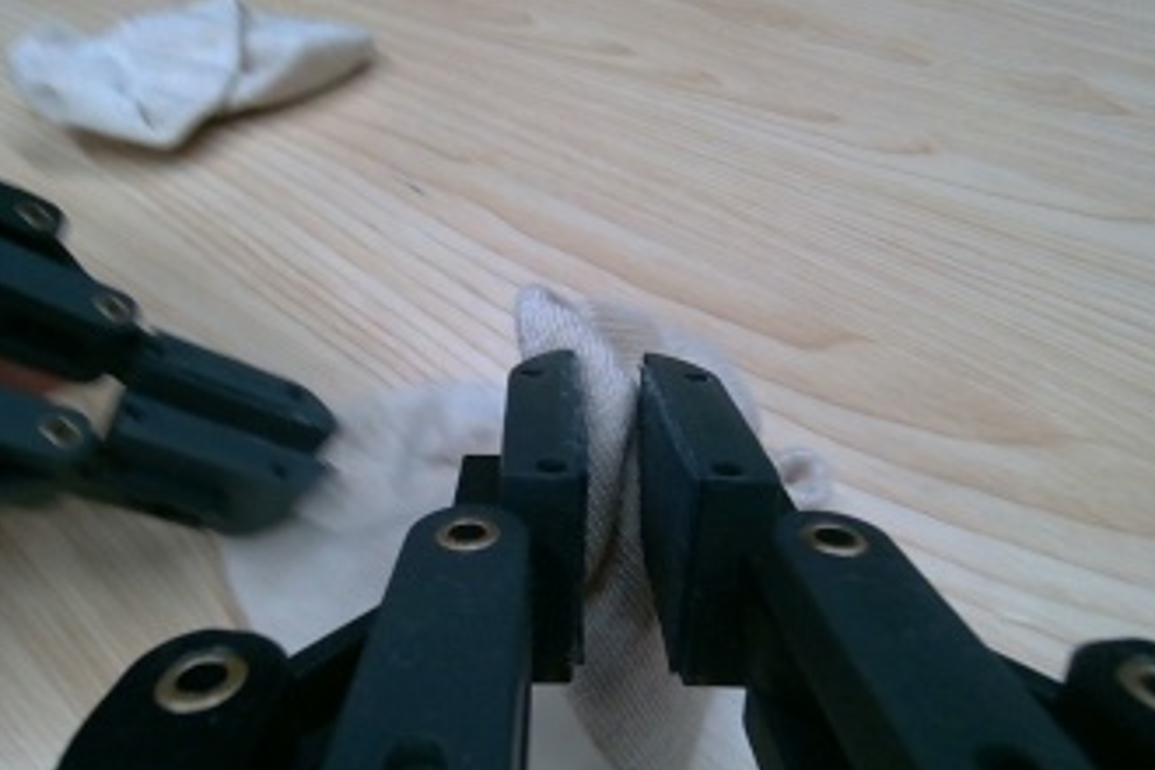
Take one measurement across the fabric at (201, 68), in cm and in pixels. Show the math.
True span ≈ 11.4 cm
Edge pixels: (28, 104), (368, 35)
Span in pixels = √((368 − 28)² + (104 − 35)²) = 347 px
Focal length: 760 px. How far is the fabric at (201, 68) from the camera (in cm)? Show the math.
Distance from the camera = focal length × true span ÷ span in pixels = 760 × 11.4 ÷ 347 = 25.0 cm
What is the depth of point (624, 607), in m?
0.101
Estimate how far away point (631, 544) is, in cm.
10.2
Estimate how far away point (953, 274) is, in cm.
20.7
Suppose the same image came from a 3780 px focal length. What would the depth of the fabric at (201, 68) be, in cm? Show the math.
Distance from the camera = focal length × true span ÷ span in pixels = 3780 × 11.4 ÷ 347 = 124.2 cm
